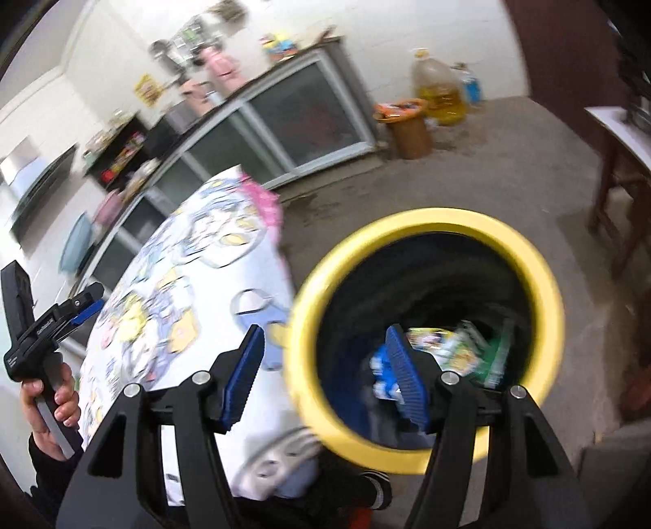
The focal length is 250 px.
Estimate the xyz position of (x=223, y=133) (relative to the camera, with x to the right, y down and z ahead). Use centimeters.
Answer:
(-58.2, -74.7, 119.7)

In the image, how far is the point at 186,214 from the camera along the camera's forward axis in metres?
0.63

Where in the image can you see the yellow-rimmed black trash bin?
(545, 326)

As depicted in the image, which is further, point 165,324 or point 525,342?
point 165,324

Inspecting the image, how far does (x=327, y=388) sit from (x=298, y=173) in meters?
1.31

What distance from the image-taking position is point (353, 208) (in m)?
1.17

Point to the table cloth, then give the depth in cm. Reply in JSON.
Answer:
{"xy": [183, 293], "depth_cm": 35.9}

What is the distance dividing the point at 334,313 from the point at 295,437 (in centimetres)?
16.3

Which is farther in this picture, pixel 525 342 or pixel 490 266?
pixel 490 266

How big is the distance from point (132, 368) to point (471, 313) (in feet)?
1.96

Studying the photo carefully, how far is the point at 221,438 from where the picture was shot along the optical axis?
17.4cm

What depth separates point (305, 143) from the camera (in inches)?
48.97

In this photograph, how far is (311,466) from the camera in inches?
6.79

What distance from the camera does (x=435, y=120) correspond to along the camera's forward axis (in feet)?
4.03

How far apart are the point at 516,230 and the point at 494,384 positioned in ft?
2.39

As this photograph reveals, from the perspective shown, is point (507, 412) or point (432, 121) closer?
point (507, 412)

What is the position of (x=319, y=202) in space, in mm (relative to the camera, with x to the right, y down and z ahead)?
(-37, -344, 1359)

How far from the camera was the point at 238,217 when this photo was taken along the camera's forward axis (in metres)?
0.51

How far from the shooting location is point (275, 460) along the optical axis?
160mm
